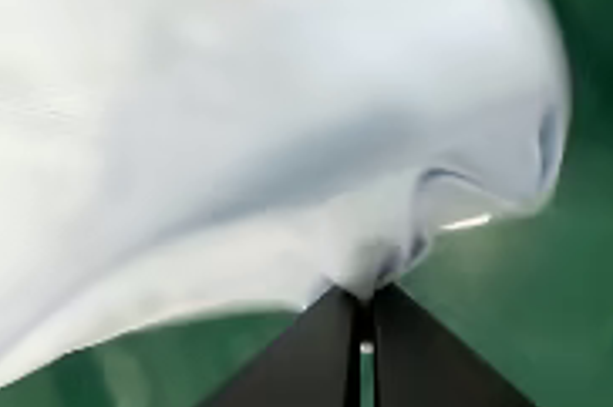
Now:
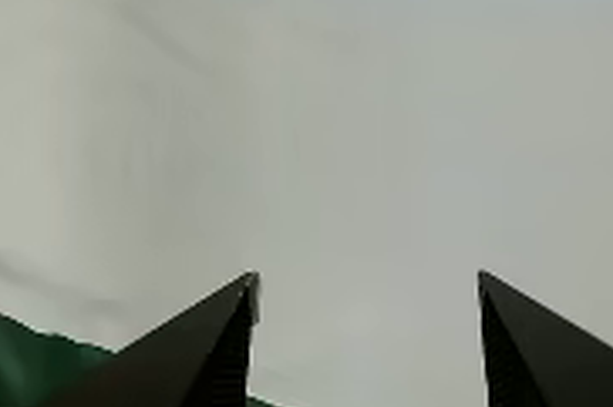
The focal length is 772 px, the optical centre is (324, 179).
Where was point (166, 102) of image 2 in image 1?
out of view
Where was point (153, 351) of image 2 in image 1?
on the gripper
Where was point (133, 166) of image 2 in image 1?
out of view
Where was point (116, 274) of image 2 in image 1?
out of view
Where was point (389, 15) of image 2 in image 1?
out of view
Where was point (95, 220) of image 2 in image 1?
out of view
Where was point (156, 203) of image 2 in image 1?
out of view
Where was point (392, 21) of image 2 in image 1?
out of view
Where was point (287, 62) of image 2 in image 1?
out of view
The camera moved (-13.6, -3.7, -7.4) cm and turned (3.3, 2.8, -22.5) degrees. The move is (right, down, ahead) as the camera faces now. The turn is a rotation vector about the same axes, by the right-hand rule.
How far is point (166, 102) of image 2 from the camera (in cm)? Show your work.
Same point in image 1: out of view, so can't triangulate
Depth ≈ 42.2 cm
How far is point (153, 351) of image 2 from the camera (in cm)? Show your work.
Same point in image 1: it moves with the camera, so can't triangulate
Depth ≈ 12.5 cm
